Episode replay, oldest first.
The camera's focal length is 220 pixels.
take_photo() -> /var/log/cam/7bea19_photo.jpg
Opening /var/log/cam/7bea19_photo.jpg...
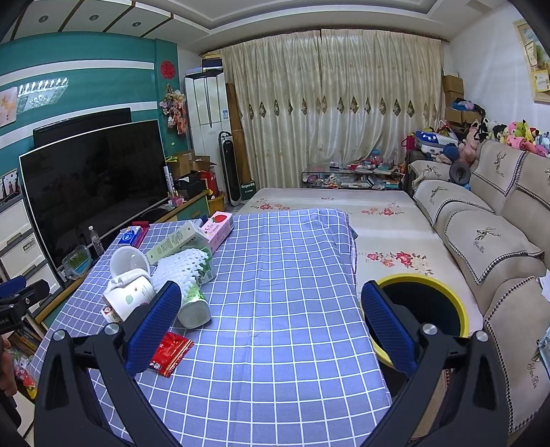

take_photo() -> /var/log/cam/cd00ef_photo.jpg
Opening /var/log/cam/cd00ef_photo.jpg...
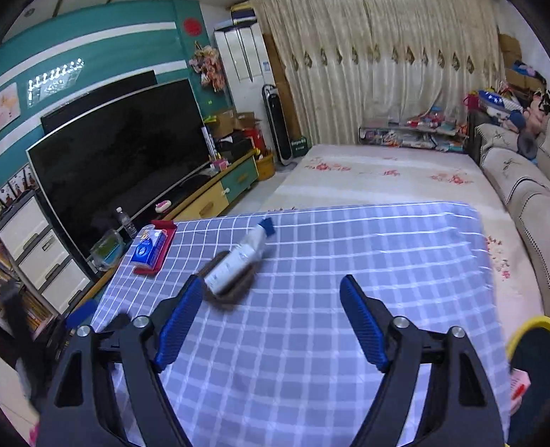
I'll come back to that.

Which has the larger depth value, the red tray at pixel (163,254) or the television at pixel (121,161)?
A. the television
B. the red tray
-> A.
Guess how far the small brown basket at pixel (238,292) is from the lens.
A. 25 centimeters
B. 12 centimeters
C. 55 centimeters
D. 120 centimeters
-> A.
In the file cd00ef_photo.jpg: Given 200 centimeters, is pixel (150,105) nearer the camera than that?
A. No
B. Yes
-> B.
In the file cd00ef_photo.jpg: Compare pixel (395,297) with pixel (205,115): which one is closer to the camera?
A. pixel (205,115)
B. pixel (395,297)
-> B.
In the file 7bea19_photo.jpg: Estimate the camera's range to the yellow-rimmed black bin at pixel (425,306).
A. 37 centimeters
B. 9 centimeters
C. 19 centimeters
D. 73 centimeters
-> A.
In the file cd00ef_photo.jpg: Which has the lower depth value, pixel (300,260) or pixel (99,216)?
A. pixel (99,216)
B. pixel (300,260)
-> B.
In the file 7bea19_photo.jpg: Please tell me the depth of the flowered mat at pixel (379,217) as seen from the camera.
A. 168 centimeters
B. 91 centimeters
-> A.
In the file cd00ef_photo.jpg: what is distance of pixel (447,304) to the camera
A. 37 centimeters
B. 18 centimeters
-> B.
